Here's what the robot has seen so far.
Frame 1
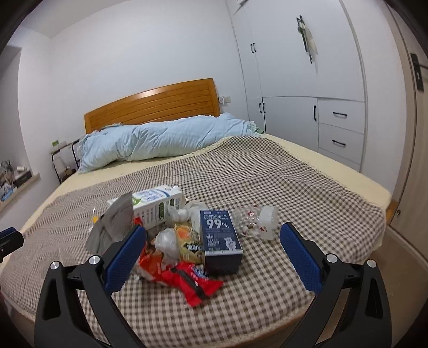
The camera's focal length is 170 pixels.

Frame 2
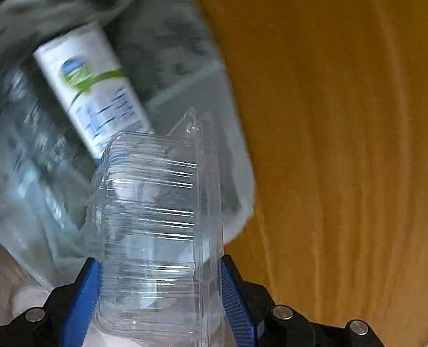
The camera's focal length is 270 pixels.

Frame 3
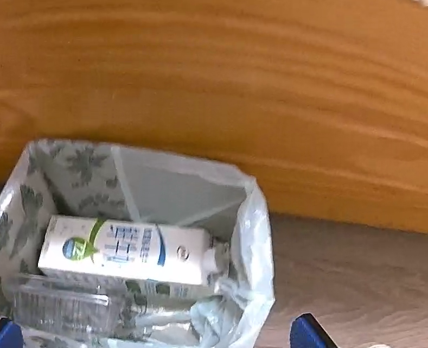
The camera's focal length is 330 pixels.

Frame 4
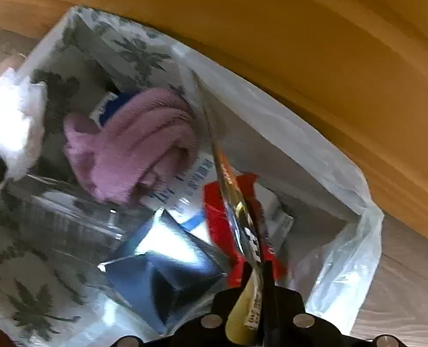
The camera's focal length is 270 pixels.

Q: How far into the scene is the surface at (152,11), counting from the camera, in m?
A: 0.126 meters
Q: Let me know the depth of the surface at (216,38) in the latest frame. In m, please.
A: 0.126 meters
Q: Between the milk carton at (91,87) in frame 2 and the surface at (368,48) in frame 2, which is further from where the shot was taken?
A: the milk carton at (91,87) in frame 2
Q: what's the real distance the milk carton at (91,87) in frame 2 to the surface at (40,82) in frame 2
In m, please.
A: 0.063 meters
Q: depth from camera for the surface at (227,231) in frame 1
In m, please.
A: 0.287 meters
